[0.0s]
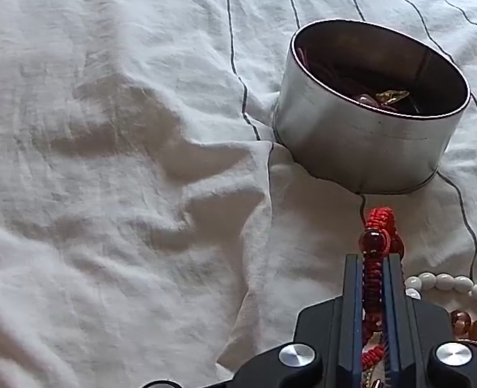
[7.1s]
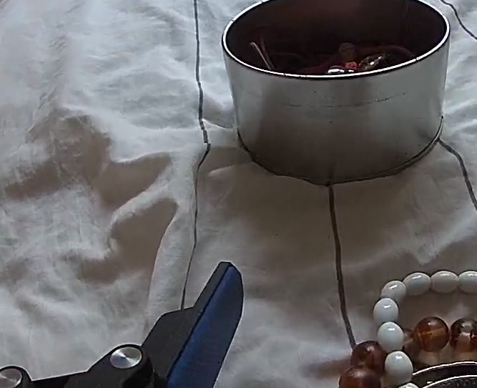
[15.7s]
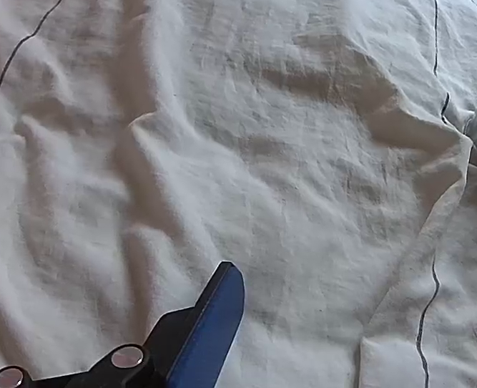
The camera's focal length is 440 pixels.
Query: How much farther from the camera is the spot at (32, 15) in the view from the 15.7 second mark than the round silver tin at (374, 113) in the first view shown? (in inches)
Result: 1.2
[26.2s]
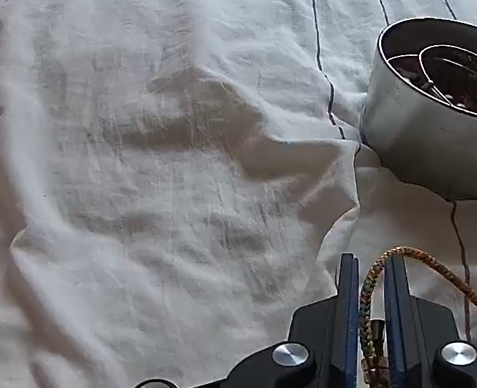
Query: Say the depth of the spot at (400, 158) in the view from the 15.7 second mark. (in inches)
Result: 6.9
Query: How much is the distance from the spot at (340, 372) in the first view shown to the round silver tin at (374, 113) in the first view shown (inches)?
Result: 5.2
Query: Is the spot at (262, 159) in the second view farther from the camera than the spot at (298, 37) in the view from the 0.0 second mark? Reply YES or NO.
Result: NO.
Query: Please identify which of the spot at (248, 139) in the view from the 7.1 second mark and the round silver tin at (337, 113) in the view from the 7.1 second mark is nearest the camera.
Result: round silver tin at (337, 113) in the view from the 7.1 second mark
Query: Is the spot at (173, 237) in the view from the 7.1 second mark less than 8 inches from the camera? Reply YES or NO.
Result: YES.
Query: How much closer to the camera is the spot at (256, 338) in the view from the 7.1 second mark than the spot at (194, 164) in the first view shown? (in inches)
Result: 2.1
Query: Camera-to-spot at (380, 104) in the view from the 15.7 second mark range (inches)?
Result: 7.5
